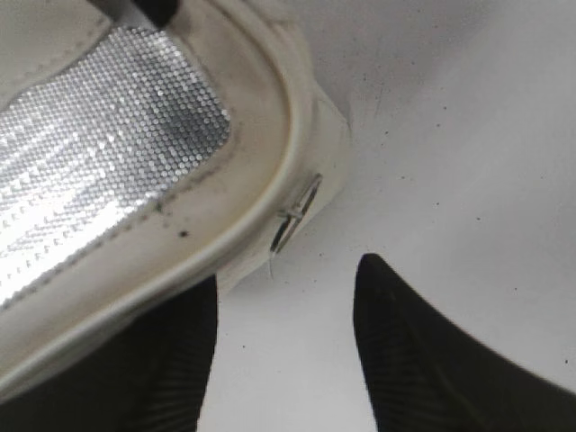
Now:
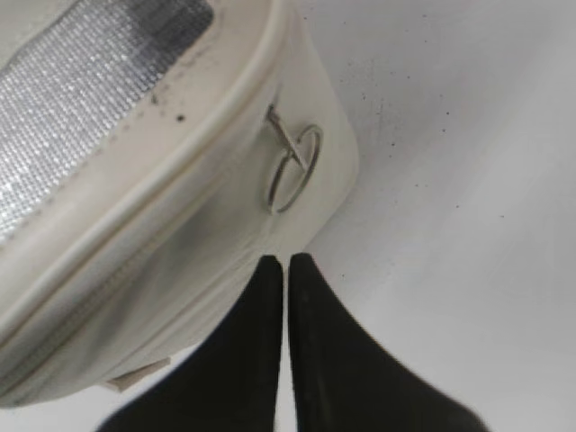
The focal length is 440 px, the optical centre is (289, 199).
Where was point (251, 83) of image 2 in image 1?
[257, 218]
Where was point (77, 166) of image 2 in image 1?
[75, 255]
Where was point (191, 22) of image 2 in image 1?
[206, 130]
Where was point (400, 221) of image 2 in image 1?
[378, 233]
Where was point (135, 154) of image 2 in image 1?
[134, 258]
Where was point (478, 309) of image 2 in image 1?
hidden
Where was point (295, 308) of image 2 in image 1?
on the gripper
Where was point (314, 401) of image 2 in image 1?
on the gripper
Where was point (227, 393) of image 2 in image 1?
on the gripper
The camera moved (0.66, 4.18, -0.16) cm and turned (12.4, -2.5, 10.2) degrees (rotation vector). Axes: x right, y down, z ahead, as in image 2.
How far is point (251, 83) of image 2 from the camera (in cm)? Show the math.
Same point in image 1: (257, 218)
Lens distortion: small
Corrected for the turn = (257, 218) rotated by (-12.4, 2.5, -10.2) degrees = (288, 319)
Disparity in y = 319 - 83 = 236 px
Pixels from centre = 319 - 199 = 120 px
Depth = (focal length × move down - pixels from centre × move ahead) / disparity = (440 × 4.18 - 120 × (-0.16)) / 236 = (1839.2 - (-19.2)) / 236 = 1858.4 / 236 = 7.9 cm
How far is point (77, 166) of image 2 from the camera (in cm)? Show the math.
Same point in image 1: (75, 255)
Lens distortion: small
Corrected for the turn = (75, 255) rotated by (-12.4, 2.5, -10.2) degrees = (108, 391)
Disparity in y = 391 - 166 = 225 px
Pixels from centre = 391 - 199 = 192 px
Depth = (focal length × move down - pixels from centre × move ahead) / disparity = (440 × 4.18 - 192 × (-0.16)) / 225 = (1839.2 - (-30.72)) / 225 = 1869.92 / 225 = 8.3 cm
